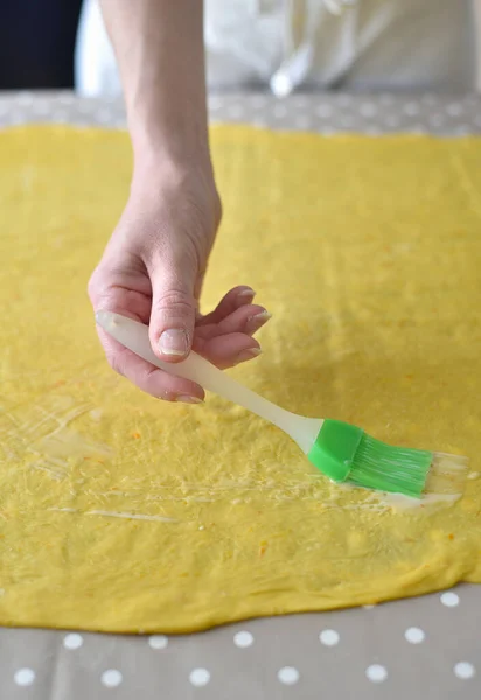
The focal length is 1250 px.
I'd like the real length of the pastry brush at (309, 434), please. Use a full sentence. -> The real-world length of the pastry brush at (309, 434) comes to approximately 191 millimeters.
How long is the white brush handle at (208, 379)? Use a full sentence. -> Measured along its longest side, the white brush handle at (208, 379) is about 123 millimeters.
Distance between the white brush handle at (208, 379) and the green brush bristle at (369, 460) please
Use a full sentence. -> A straight line from the white brush handle at (208, 379) to the green brush bristle at (369, 460) would be 88 millimeters long.
